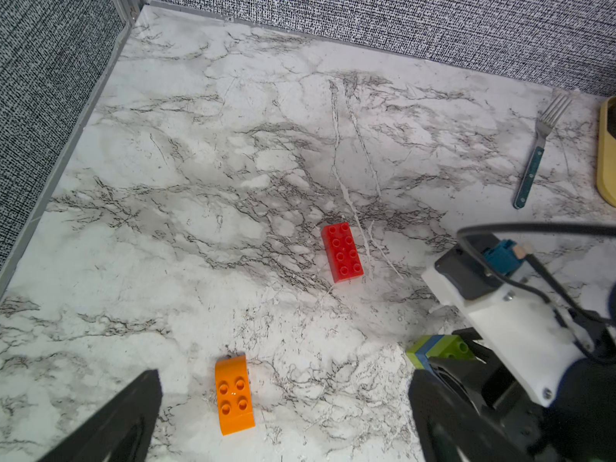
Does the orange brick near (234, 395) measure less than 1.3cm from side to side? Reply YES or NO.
NO
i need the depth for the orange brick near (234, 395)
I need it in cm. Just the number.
24.5
